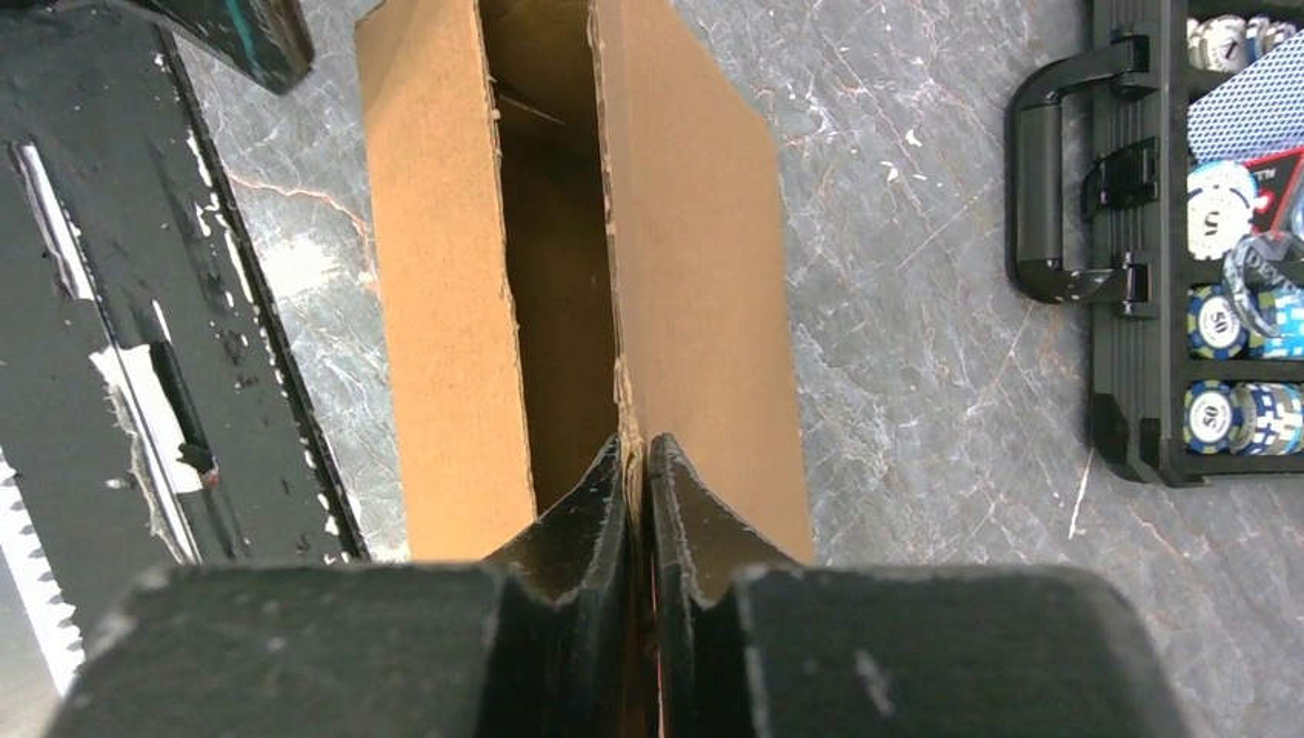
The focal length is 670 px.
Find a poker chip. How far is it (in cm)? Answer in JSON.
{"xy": [1210, 426], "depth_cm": 35.4}
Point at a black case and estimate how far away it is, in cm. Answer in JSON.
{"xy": [1143, 83], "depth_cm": 34.4}
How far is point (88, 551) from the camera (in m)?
0.287
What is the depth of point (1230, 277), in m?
0.348
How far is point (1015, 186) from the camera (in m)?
0.378
